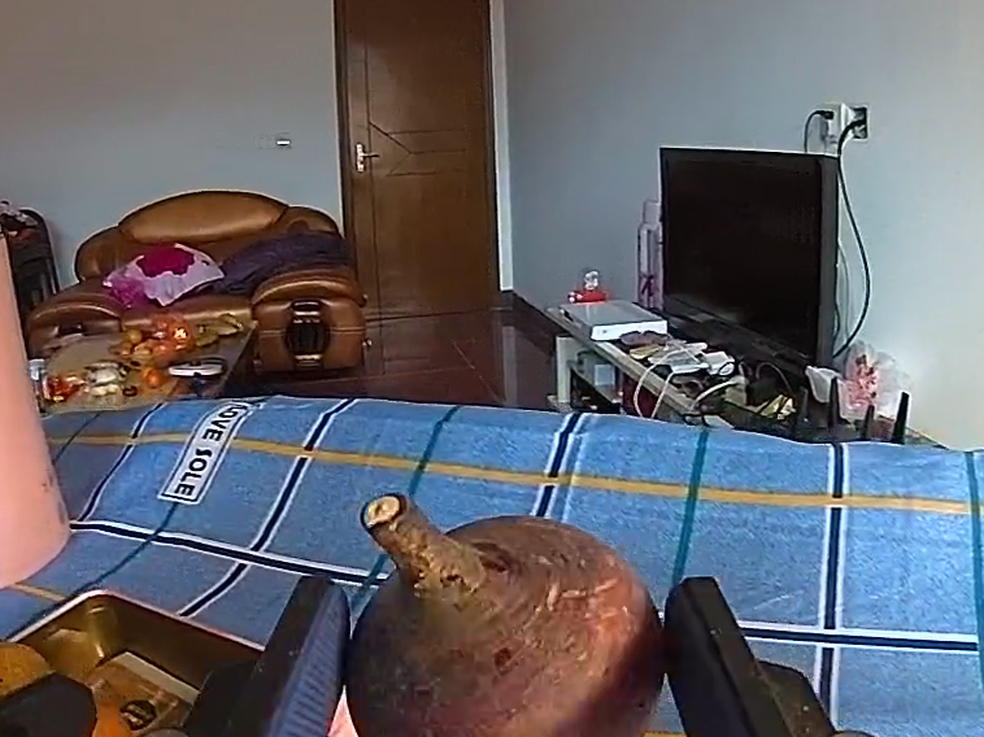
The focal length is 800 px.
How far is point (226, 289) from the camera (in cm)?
339.0
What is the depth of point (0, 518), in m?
0.40
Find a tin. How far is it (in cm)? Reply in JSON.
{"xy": [101, 624], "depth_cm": 32.3}
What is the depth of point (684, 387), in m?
1.78
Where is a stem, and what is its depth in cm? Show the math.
Location: (434, 555)
Endpoints: (363, 508), (474, 592)
Apparent span = sqrt((474 - 363)**2 + (592 - 508)**2) = 139 px
Actual span ~ 1.9 cm
Depth = focal length * actual span / apparent span = 800 * 1.9 / 139 = 10.9 cm
